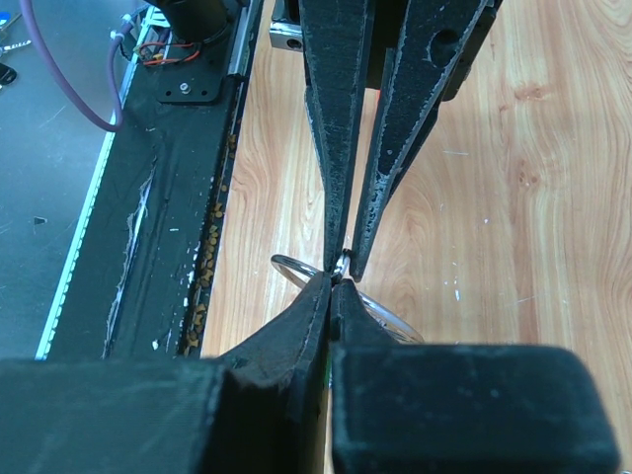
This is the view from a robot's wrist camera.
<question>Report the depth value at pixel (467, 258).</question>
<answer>Approximately 34.7cm.</answer>
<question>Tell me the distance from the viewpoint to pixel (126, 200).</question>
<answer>Approximately 42.7cm.</answer>
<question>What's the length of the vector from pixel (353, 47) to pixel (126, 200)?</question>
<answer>Just about 37.1cm.</answer>
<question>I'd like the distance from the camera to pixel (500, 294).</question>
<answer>Depth: 33.2cm.</answer>
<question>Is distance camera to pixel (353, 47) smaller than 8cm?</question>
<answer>No.</answer>
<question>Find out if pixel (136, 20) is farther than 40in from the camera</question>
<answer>No.</answer>
